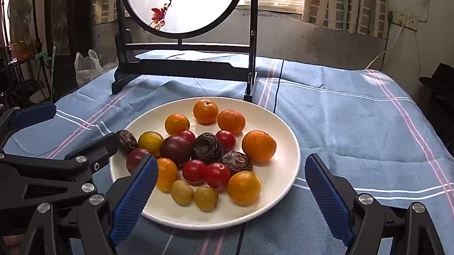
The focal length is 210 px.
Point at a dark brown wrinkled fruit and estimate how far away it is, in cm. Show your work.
Pixel: (207, 148)
Endpoints: (193, 143), (222, 152)
Size in the image = √((222 - 193)² + (152 - 143)²) = 30 px
Real size ≈ 4.1 cm
Distance = focal length · real size / size in the image = 210 · 4.1 / 30 = 28.7 cm
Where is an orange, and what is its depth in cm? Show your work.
Pixel: (231, 121)
Endpoints: (217, 116), (245, 125)
Size in the image = √((245 - 217)² + (125 - 116)²) = 29 px
Real size ≈ 4.5 cm
Distance = focal length · real size / size in the image = 210 · 4.5 / 29 = 32.6 cm
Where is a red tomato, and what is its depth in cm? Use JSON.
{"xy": [216, 174], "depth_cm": 21.9}
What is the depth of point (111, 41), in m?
1.328
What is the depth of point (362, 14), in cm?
75.4
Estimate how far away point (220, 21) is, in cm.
42.9
